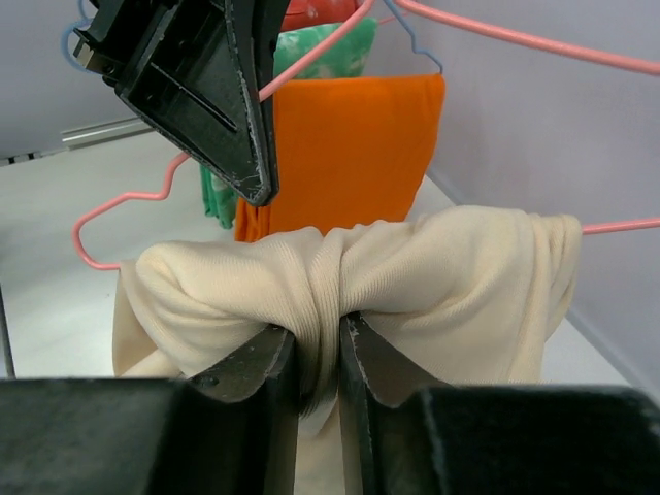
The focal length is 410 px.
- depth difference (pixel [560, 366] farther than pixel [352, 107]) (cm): 15
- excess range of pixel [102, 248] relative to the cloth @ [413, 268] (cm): 46
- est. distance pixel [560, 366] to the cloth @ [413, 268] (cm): 55
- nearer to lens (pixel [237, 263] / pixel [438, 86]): pixel [237, 263]
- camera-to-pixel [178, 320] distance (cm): 13
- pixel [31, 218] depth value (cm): 61
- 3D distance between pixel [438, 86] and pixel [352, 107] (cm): 12
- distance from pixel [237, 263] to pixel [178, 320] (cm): 3
